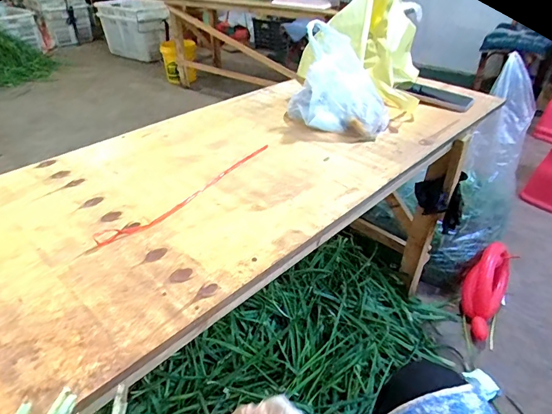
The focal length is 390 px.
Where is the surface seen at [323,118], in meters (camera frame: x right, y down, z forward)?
(0.092, -0.171, 0.753)

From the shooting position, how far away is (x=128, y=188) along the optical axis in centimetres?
58.4

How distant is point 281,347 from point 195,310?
56.5 cm

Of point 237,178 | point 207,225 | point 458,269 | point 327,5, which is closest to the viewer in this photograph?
point 207,225

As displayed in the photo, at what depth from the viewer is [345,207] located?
54.5 cm

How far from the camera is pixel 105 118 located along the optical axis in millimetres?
2157

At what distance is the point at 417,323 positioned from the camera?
3.609ft

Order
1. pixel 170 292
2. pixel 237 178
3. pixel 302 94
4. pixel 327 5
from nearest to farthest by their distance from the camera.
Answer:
pixel 170 292
pixel 237 178
pixel 302 94
pixel 327 5

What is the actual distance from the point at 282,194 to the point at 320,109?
25.3 centimetres

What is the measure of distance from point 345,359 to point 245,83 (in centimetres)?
212.4

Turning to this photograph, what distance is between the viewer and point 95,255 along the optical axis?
1.515 feet

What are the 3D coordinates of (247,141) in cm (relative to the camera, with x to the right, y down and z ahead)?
(-5.3, -12.1, 71.6)

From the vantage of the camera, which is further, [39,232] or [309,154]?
[309,154]

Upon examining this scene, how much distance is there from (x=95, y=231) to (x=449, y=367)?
0.928m

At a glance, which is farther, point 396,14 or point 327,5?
point 327,5

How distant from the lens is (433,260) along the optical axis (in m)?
1.188

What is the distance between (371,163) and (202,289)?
36.5 centimetres

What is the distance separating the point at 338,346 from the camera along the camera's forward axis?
0.949 m

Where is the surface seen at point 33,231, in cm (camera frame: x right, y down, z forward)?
(-31.5, 3.1, 50.5)

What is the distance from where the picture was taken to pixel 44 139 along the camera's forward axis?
2.019 m

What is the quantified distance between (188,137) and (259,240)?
333mm

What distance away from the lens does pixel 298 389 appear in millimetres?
889
